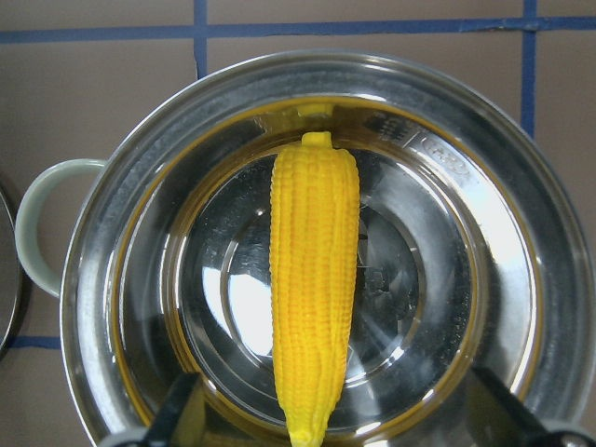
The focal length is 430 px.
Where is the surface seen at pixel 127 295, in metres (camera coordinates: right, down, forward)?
(-0.088, 0.036, 0.221)

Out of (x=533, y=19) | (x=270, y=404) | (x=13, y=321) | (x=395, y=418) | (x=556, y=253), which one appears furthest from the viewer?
(x=13, y=321)

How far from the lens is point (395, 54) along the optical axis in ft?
1.030

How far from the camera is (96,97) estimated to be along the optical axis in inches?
12.76

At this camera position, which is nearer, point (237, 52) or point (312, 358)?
point (312, 358)

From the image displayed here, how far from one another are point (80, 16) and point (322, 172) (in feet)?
0.782

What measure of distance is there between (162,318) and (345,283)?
0.365ft

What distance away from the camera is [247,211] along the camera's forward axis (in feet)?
0.945

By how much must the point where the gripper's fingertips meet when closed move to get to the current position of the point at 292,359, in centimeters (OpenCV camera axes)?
(-1.6, 1.5, 7.4)

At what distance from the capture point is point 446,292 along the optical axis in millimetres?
263

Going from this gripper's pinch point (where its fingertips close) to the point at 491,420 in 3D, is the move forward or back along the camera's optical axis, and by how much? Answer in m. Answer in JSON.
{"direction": "back", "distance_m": 0.034}

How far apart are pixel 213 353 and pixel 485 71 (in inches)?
10.82

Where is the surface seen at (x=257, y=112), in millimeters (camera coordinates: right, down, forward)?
(-20, -53, 203)

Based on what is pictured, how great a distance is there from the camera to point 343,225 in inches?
8.99

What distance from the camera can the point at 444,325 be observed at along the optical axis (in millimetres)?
261

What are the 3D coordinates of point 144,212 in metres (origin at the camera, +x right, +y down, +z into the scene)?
(-0.078, -0.006, 0.218)

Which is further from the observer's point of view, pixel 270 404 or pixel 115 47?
pixel 115 47

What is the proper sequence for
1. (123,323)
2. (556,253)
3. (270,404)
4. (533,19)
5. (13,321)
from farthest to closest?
(13,321)
(533,19)
(270,404)
(123,323)
(556,253)

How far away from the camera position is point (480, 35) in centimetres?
31.1

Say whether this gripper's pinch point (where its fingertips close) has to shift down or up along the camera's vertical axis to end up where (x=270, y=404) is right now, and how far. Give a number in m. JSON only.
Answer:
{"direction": "down", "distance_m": 0.057}

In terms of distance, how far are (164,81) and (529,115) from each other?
0.880ft

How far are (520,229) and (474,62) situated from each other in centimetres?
16.5

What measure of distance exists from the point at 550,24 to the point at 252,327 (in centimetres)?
30.2

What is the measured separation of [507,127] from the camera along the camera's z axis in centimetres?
18.5

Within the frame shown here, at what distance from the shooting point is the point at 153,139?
19.9cm

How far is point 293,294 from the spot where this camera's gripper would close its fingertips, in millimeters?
75
